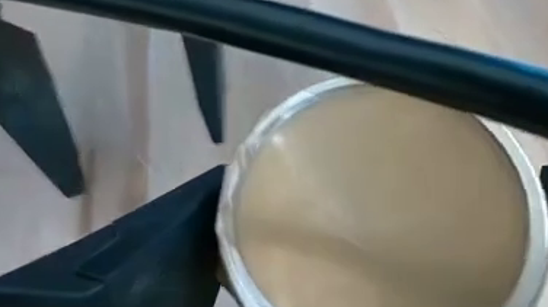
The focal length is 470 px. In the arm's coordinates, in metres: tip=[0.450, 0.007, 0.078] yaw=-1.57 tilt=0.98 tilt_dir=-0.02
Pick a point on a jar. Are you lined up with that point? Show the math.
Jar: at (381, 221)
Spot straight below the gripper: (391, 184)
Gap right in the image ≈ -0.004 m
Gap up in the image ≈ -0.014 m
Image right, in the arm's axes = (cos(yaw), sin(yaw)) = (cos(-1.57), sin(-1.57)) = (0.001, -1.000)
Image up, in the arm's axes = (-sin(yaw), cos(yaw)) = (1.000, 0.001)
Move = gap right × image right + gap up × image up = -0.004 × (0.001, -1.000) + (-0.014) × (1.000, 0.001) = (-0.014, 0.004) m
Goal = tip + move = (0.450, 0.007) + (-0.014, 0.004) = (0.436, 0.011) m
Distance to move = √((-0.014)² + 0.004²) = 0.015 m
Lined up (within 0.02 m)? 0.015 < 0.02, so yes
